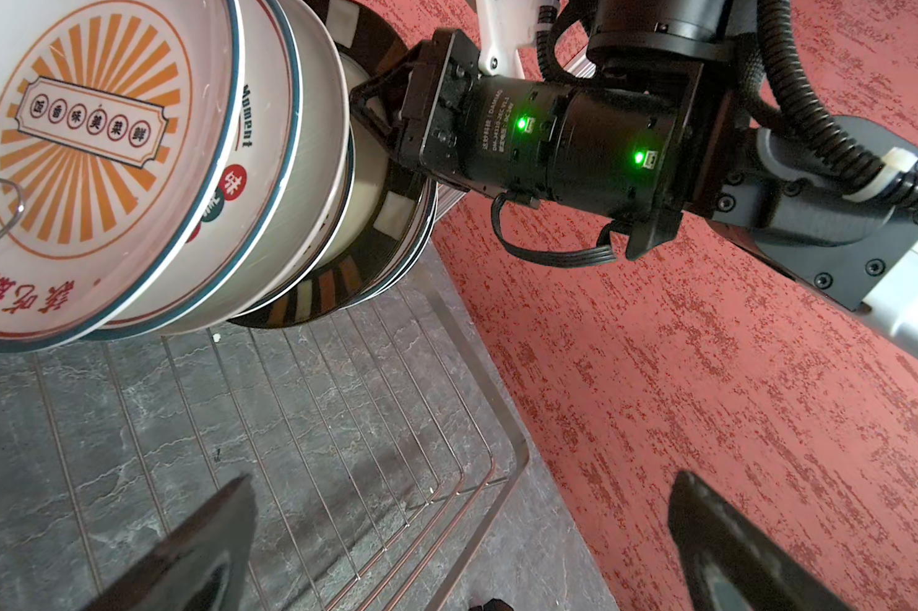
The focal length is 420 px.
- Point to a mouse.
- No mouse in this image.
